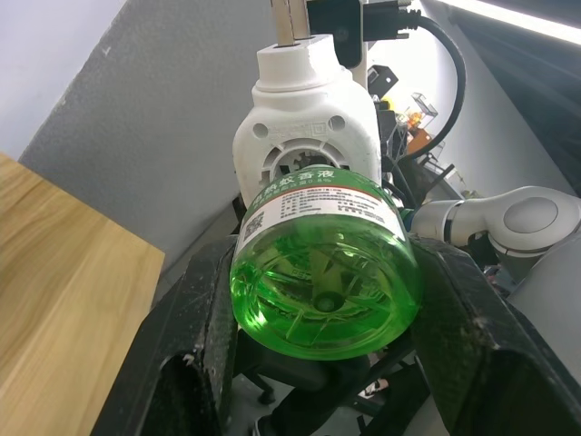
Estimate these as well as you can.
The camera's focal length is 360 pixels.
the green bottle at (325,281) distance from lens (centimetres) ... 8.1
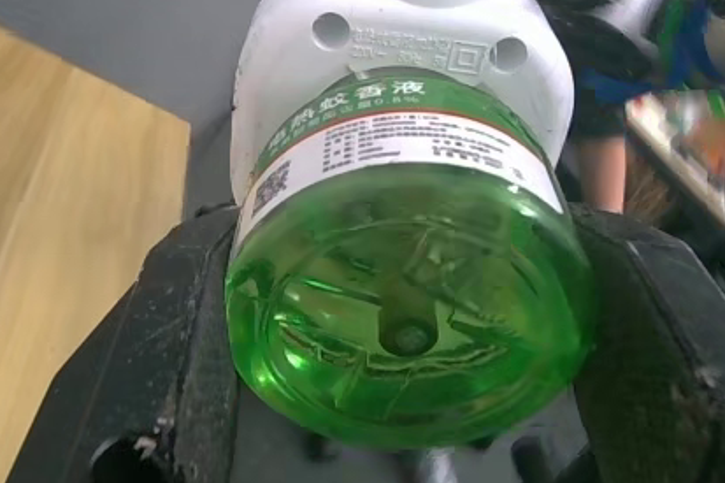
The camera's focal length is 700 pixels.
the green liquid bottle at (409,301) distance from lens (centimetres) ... 7.7
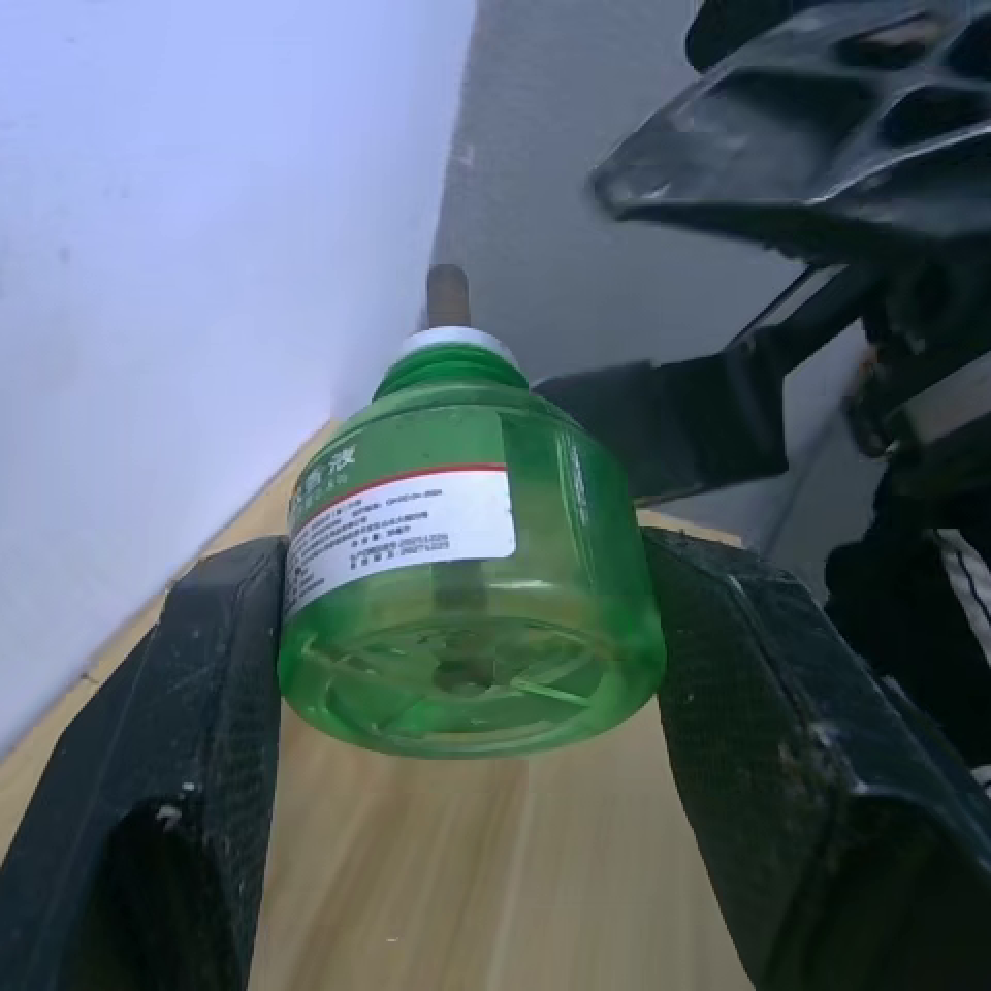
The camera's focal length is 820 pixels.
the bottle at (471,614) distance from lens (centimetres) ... 7.4
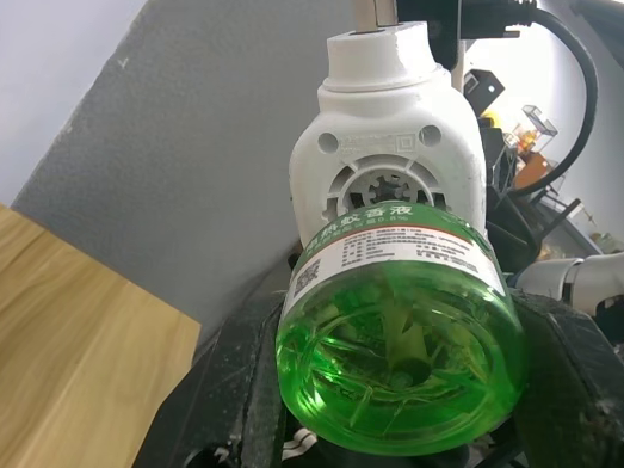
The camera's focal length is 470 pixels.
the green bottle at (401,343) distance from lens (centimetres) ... 8.0
